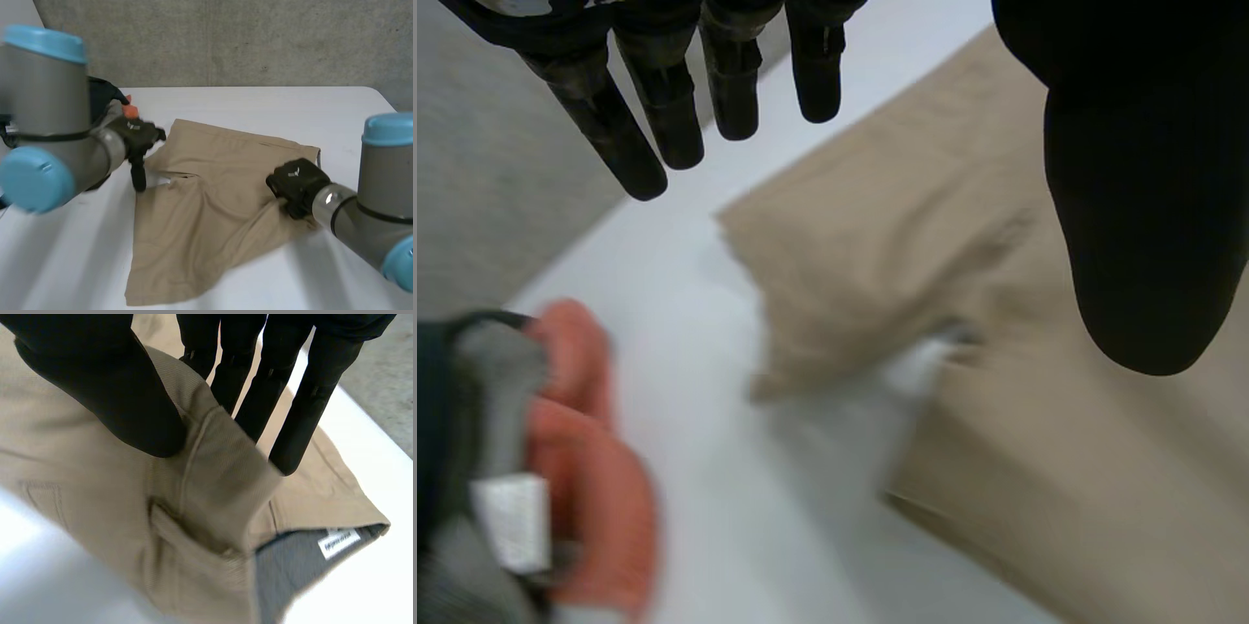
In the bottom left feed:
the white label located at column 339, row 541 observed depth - 0.251 meters.
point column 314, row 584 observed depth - 0.209 meters.
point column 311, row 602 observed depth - 0.201 meters.
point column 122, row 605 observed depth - 0.161 meters.
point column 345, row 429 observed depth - 0.475 meters.
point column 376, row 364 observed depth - 0.573 meters.
